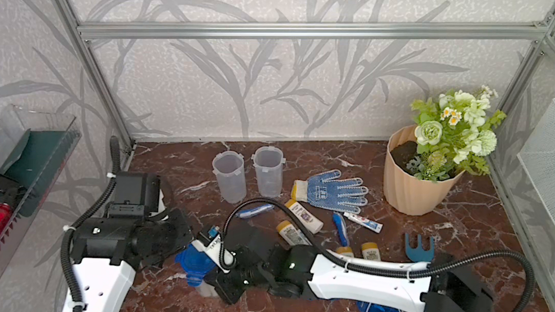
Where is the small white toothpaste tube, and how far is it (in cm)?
(377, 228), 101.6 cm
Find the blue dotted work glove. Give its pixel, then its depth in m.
(346, 194), 1.089 m
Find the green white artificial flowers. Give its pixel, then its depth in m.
(457, 126), 0.856 m
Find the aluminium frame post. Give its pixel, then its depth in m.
(62, 4), 0.885 m
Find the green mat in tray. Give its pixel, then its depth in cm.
(30, 172), 72.2 cm
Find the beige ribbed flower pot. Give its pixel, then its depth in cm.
(410, 194), 95.2 cm
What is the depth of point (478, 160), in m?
0.903
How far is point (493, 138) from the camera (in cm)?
85.9
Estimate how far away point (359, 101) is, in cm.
117.2
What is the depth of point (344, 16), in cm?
96.3
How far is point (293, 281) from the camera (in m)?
0.586
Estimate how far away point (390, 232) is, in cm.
101.9
